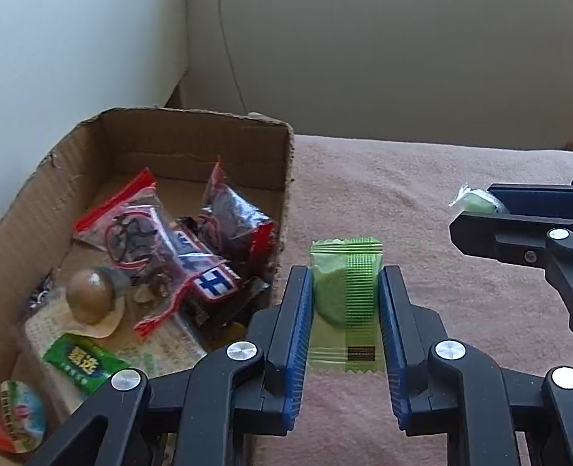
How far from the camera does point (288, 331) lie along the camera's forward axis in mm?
92

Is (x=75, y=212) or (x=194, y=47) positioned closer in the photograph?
(x=75, y=212)

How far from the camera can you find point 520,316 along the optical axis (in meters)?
0.227

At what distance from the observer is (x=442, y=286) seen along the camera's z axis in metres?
0.247

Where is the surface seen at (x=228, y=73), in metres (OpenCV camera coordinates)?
(-0.125, -0.316, 0.724)

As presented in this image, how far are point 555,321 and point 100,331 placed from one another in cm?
28.3

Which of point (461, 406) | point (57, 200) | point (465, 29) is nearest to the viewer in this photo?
point (461, 406)

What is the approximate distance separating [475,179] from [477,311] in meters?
0.142

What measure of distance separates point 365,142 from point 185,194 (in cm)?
17.4

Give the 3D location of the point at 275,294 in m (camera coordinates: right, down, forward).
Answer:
(-0.005, 0.029, 0.179)

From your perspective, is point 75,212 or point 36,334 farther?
point 75,212

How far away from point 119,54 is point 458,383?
499 millimetres

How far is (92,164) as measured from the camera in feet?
0.919

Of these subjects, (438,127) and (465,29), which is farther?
(438,127)

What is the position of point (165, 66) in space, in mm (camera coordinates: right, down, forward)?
(-218, -275, 595)

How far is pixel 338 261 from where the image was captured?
0.412 ft

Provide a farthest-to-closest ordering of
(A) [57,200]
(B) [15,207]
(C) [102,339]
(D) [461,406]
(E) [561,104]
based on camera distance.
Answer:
(E) [561,104], (A) [57,200], (B) [15,207], (C) [102,339], (D) [461,406]

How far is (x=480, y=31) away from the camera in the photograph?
2.018ft

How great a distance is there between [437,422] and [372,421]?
133 millimetres

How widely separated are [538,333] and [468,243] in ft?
0.459

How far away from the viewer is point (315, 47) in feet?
2.202

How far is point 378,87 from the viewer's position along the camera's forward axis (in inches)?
28.55

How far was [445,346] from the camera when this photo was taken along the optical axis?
0.263 ft
